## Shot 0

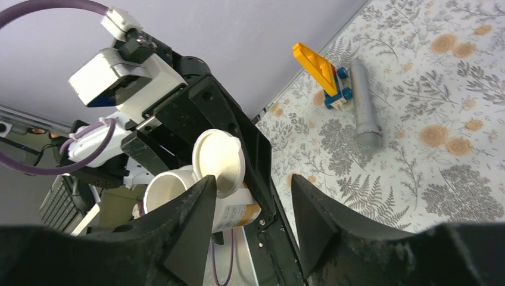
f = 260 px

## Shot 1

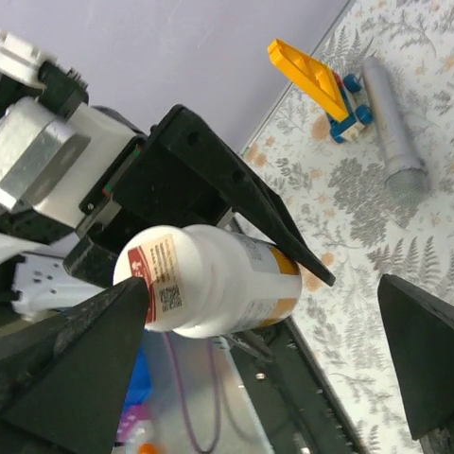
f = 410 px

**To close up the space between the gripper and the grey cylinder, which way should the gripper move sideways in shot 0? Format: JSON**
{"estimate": "right"}

